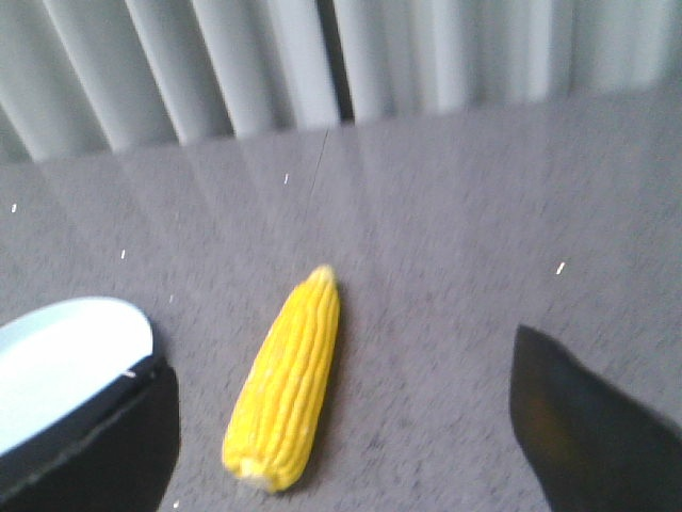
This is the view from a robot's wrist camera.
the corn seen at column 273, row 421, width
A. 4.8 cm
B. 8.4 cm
A.
